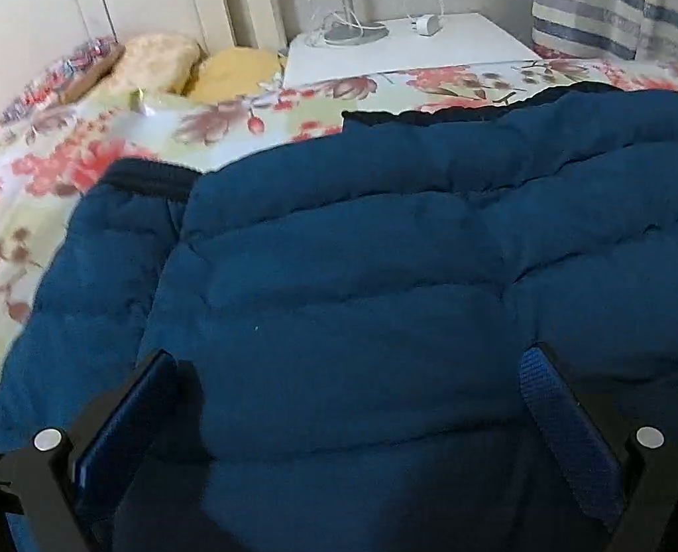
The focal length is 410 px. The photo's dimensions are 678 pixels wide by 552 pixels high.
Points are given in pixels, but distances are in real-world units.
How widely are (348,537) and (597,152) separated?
6.50 inches

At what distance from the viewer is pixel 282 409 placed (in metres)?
0.104

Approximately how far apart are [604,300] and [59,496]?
0.141m

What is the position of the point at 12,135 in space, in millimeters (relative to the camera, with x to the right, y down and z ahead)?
(-326, -128, 290)

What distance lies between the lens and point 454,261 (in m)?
0.126

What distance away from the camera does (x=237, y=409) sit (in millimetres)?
105

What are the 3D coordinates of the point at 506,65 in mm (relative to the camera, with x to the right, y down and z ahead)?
(158, -196, 325)

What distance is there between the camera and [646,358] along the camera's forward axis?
88 millimetres

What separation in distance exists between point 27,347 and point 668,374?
0.701 feet

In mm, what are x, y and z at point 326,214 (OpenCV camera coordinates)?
(-5, -22, 149)

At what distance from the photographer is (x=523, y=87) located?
0.293 m

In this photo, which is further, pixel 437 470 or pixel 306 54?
pixel 306 54

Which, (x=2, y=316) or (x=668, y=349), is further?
(x=2, y=316)

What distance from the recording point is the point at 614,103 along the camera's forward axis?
0.150 metres

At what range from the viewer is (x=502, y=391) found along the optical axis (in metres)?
0.102

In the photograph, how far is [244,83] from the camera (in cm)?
74.7

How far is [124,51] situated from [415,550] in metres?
1.028

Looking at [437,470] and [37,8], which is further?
[37,8]

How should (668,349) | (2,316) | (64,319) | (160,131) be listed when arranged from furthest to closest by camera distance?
(160,131), (2,316), (64,319), (668,349)

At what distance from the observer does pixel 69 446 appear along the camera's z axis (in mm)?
67

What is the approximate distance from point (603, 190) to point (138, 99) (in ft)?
1.345

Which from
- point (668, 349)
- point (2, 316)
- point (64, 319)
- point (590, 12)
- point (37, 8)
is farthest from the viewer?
point (37, 8)

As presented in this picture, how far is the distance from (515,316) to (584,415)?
0.146 ft
